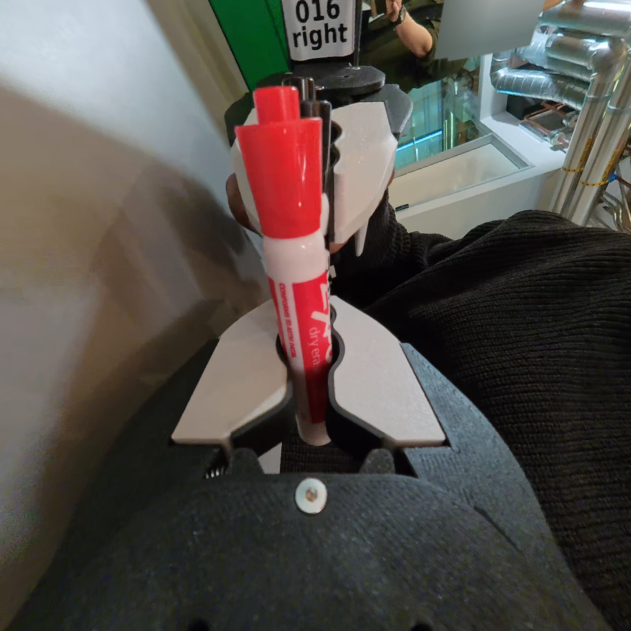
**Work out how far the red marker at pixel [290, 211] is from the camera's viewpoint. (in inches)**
Somewhere near 2 in.

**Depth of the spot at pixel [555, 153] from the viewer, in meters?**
Maybe 2.65 m.

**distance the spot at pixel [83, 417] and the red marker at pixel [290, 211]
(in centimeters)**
About 9 cm, straight-line.

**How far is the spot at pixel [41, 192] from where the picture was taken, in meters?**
Its depth is about 0.09 m.

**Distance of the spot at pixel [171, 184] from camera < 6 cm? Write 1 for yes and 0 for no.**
0

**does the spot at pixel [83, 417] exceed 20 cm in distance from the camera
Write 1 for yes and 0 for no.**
0

